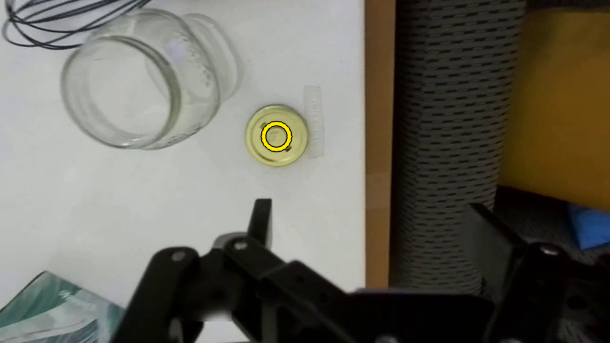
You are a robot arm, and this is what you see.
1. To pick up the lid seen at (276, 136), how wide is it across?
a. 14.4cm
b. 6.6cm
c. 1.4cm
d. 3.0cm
b. 6.6cm
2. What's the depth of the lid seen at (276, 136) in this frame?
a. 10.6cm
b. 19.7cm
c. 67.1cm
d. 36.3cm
d. 36.3cm
